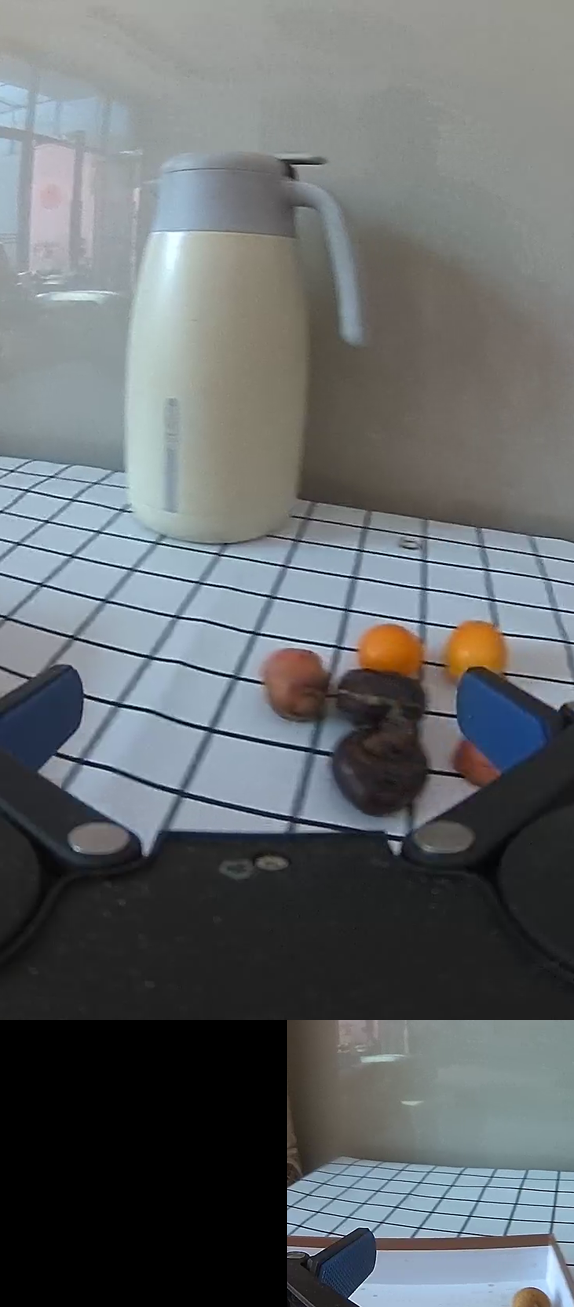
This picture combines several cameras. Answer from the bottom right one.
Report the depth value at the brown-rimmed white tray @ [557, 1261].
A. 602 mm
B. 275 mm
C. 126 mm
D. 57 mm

B.

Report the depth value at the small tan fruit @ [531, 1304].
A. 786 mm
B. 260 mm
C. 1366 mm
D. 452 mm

B.

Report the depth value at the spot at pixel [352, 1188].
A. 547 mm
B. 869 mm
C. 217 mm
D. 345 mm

A.

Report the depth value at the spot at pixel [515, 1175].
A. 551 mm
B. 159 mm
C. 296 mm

A.

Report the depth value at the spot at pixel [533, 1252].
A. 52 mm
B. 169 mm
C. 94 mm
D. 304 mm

D.

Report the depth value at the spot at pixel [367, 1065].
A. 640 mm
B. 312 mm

A.

